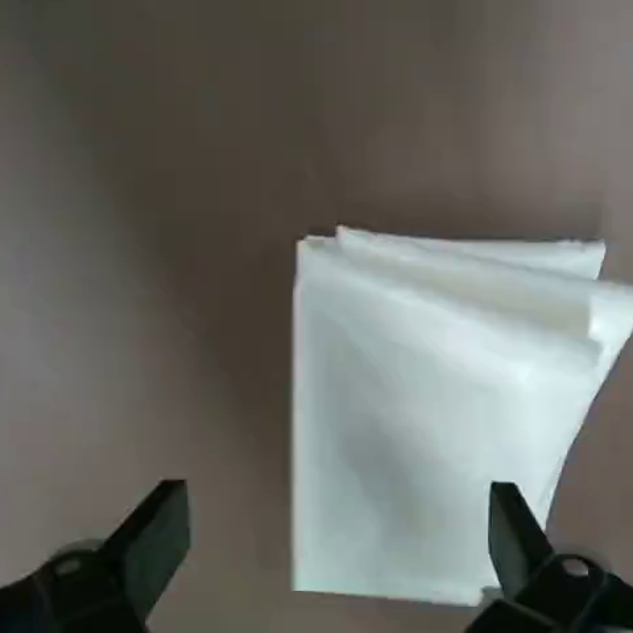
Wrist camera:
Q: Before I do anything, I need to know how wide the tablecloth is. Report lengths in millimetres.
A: approx. 194 millimetres
